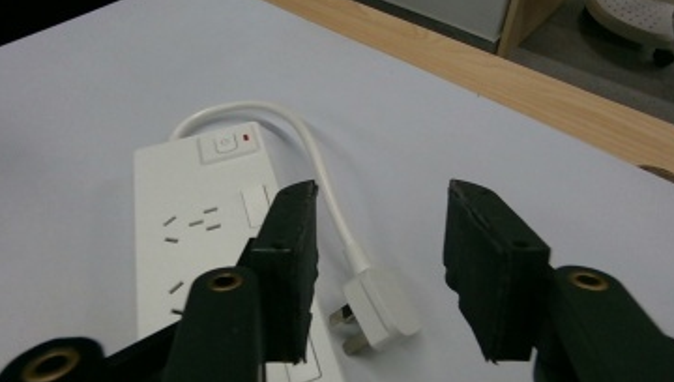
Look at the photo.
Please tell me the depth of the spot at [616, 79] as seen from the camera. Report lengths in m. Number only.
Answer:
1.382
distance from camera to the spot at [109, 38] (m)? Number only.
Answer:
0.420
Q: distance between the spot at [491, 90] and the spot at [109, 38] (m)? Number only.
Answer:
0.385
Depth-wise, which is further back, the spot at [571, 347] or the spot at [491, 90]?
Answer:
spot at [491, 90]
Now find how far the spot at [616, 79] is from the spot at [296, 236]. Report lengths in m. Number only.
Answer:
1.683
